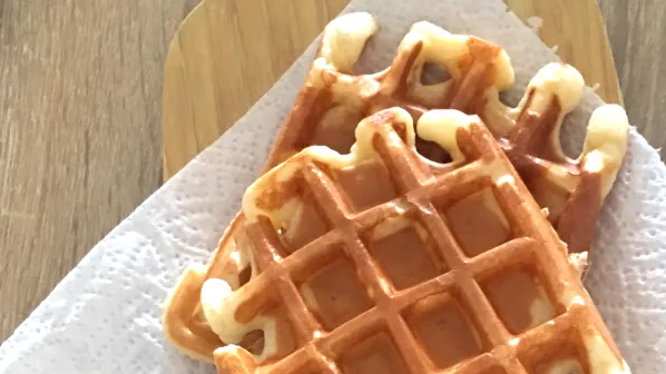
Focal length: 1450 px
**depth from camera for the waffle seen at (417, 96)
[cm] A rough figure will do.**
38

